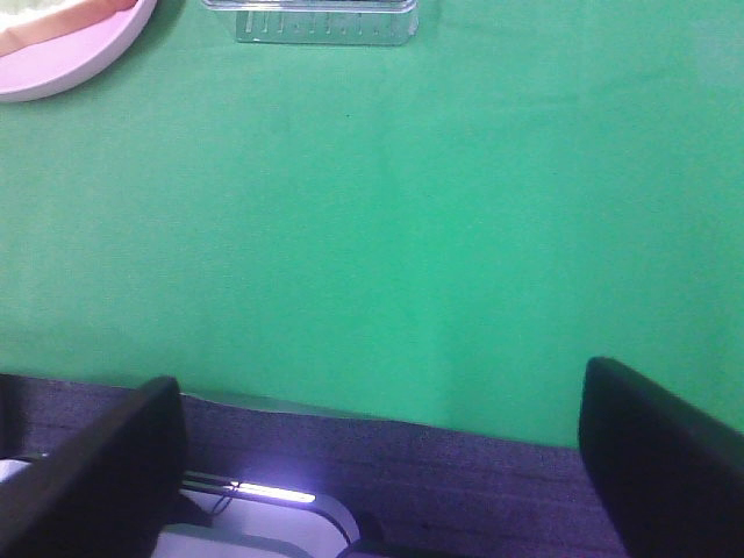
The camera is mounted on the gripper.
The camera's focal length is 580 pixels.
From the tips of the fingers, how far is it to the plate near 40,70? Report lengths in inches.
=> 15.2 in
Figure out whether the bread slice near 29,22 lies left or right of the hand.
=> Left
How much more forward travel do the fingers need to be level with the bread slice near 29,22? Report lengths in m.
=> 0.319 m
